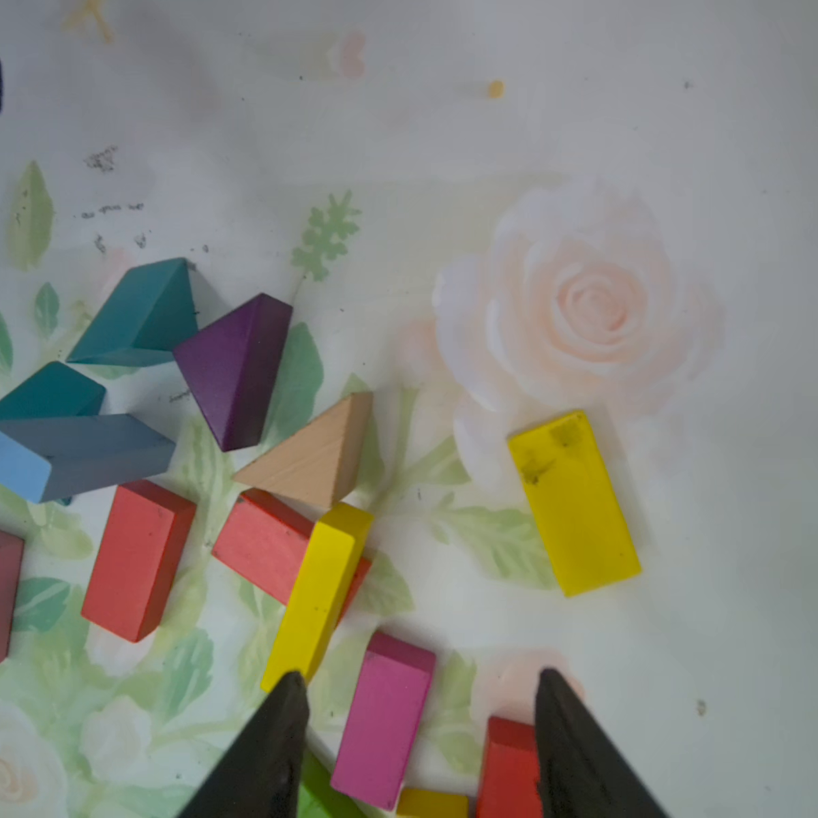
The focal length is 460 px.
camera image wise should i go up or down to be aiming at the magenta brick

down

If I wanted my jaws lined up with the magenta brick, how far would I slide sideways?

left by 1.4 cm

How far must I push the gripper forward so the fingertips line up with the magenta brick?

5.5 cm

